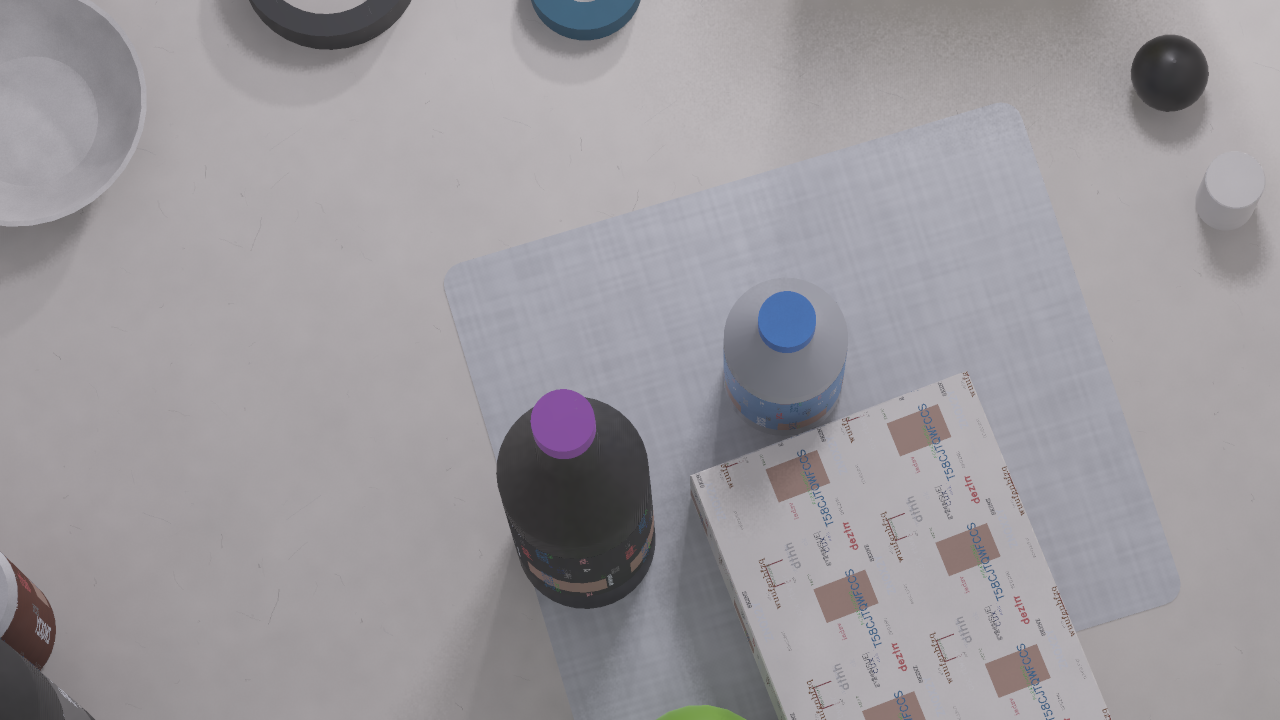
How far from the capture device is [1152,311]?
6.745 ft

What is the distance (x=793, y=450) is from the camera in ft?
6.51

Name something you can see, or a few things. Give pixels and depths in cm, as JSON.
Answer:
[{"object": "bottle", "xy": [578, 499], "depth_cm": 181.1}]

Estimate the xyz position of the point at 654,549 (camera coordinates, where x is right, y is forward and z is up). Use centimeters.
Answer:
(0.8, 202.6, -10.3)

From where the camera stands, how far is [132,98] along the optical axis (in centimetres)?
207.2

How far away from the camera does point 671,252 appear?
2.07 meters

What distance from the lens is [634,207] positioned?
2076 millimetres

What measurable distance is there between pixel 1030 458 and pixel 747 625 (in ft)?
0.62

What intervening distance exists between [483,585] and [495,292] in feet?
0.54

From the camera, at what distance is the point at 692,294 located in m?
2.06

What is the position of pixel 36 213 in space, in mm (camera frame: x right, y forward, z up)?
(-333, 2058, 81)

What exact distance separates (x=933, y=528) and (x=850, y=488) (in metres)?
0.05

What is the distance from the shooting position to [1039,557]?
6.452 feet

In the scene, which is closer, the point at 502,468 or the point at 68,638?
the point at 502,468

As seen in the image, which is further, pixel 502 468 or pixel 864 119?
pixel 864 119

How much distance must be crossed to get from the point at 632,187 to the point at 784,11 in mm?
134

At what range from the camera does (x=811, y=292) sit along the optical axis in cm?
195.8
